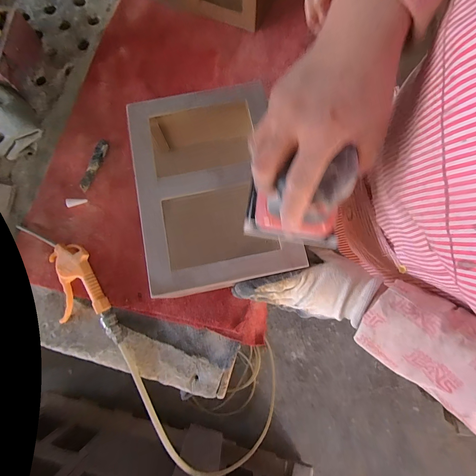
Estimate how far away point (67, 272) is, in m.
0.424
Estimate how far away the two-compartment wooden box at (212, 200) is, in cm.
40.8
